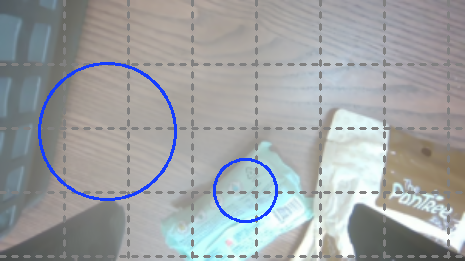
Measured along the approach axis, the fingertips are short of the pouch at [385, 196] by 6 centimetres.
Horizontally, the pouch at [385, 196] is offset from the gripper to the right.
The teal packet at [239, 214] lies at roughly 20 centimetres from the camera.
